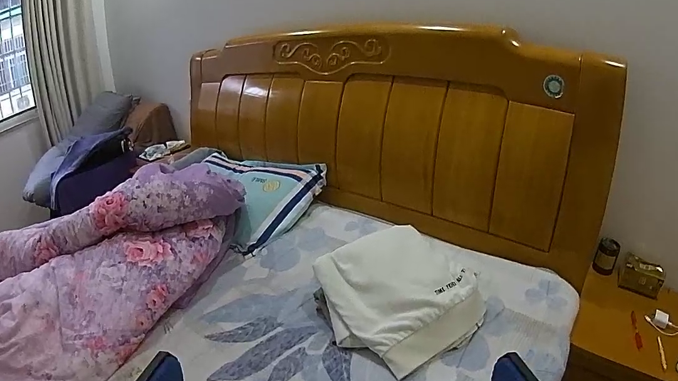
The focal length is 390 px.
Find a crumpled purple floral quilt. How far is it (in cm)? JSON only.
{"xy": [53, 292], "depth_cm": 77.8}
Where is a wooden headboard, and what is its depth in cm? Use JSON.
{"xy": [410, 135], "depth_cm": 103.0}
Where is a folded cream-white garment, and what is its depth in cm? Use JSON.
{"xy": [401, 301], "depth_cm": 78.0}
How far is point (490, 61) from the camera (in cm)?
82.2
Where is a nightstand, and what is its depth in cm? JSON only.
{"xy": [648, 342], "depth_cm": 68.1}
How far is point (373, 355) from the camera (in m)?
0.76
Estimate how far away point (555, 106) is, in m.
0.76
